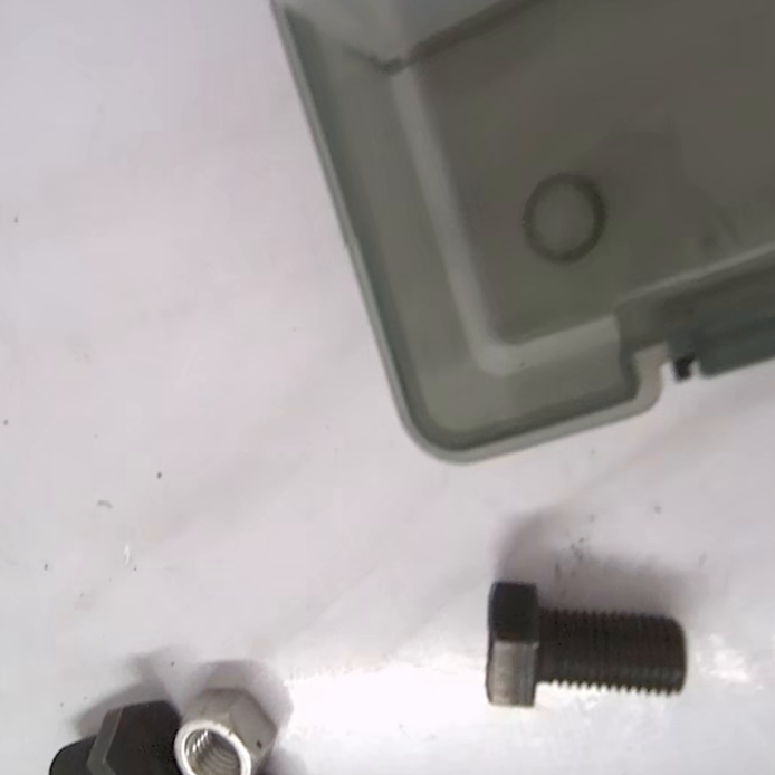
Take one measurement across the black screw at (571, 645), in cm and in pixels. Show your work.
True size ~ 4.0 cm
Opposite edges: (489, 643), (685, 650)
Size in pixels = sqrt((685 - 489)**2 + (650 - 643)**2) = 196 px
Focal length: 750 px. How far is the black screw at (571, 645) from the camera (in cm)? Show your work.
Depth = focal length * true size / size in pixels = 750 * 4.0 / 196 = 15.3 cm
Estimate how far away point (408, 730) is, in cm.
19.2
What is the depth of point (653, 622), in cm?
15.5
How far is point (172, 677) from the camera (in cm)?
21.1
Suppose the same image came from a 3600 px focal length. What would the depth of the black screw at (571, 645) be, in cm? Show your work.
Depth = focal length * true size / size in pixels = 3600 * 4.0 / 196 = 73.5 cm
